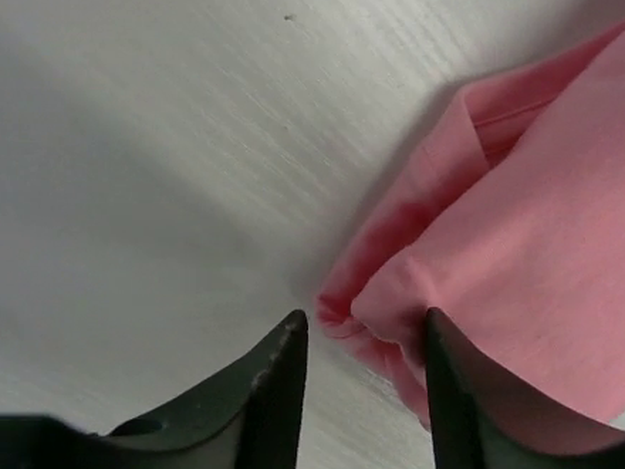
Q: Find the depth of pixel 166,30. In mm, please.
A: Pixel 166,30 sits about 128 mm away.
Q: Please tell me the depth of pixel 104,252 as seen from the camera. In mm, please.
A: I'd say 145 mm.
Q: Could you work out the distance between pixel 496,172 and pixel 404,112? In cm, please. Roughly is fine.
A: The distance is about 3 cm.
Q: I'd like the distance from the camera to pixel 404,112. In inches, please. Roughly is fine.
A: Looks like 6 in.
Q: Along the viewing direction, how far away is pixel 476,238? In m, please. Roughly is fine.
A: 0.14 m from the camera.
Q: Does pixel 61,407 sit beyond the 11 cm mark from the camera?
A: Yes.
